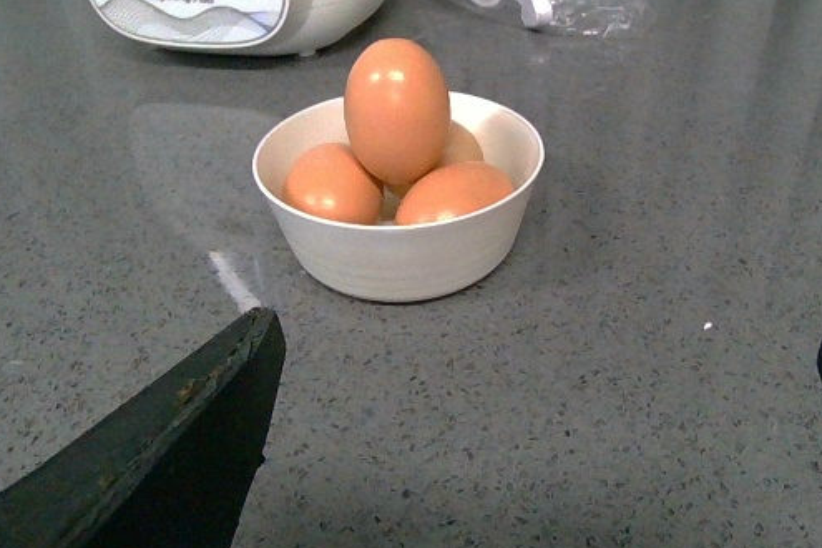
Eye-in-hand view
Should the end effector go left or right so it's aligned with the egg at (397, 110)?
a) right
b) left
b) left
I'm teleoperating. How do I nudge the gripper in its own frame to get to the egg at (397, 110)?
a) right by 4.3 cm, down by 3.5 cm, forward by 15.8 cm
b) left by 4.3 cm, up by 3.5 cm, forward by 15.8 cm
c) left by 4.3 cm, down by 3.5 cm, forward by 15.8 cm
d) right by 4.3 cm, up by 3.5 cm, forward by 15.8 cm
c) left by 4.3 cm, down by 3.5 cm, forward by 15.8 cm
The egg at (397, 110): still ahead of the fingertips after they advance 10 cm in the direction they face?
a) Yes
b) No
a) Yes
